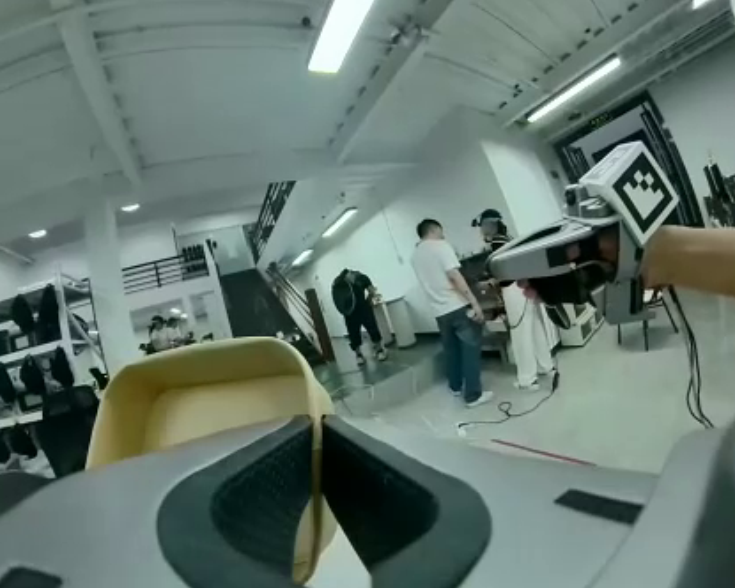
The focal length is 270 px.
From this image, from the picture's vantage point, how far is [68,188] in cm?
142.3

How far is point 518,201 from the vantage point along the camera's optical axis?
2.892m

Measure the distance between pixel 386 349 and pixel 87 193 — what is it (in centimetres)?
433.2

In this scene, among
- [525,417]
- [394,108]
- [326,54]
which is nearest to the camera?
[326,54]

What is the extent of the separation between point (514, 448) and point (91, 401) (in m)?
2.623

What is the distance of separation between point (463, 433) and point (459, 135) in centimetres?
310.1

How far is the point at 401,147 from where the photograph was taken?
338.2 cm

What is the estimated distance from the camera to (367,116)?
2.209m

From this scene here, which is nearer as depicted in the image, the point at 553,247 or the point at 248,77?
the point at 553,247

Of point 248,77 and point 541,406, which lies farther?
point 541,406

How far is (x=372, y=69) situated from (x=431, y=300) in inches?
81.08

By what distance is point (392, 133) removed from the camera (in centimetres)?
297.4

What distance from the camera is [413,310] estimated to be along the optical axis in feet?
14.534

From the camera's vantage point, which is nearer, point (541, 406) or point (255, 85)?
point (255, 85)

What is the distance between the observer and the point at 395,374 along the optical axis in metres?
3.002

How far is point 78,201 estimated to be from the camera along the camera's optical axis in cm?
148.4

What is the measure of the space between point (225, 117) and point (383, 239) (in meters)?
3.192

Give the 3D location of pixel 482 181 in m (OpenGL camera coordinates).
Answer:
(1.343, 1.252, -2.891)

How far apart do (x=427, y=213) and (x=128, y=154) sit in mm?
3498

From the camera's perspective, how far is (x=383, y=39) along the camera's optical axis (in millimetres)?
1573

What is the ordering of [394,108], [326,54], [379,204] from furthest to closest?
1. [379,204]
2. [394,108]
3. [326,54]

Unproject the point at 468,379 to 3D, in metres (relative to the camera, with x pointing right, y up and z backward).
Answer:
(0.906, -0.756, -2.339)

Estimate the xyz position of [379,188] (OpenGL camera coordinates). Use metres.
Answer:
(0.241, 1.732, -4.279)
